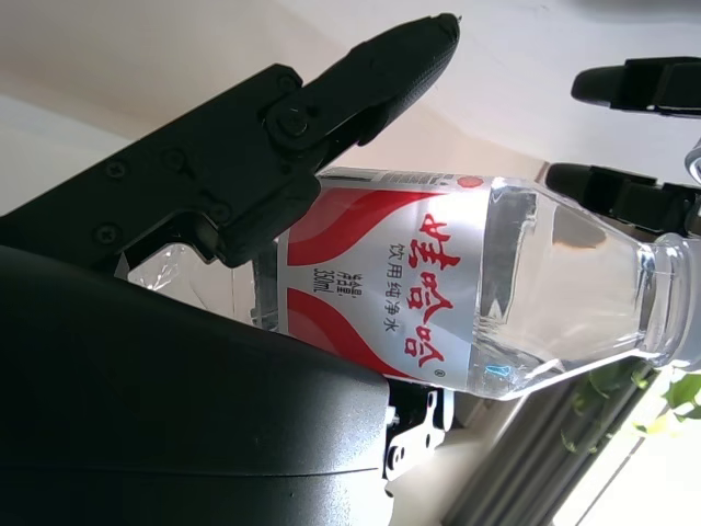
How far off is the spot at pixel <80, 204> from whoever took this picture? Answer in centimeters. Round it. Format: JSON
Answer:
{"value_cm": 7}
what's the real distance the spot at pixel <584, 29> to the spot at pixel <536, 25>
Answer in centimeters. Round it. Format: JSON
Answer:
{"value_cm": 3}
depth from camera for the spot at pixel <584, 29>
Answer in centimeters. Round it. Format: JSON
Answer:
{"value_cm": 29}
